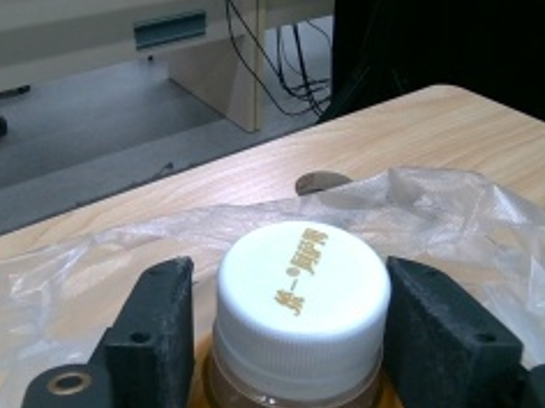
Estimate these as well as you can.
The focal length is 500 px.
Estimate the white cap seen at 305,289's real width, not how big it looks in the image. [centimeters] I'd say 2.5 cm.
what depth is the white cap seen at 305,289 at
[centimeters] 7.2 cm from the camera.
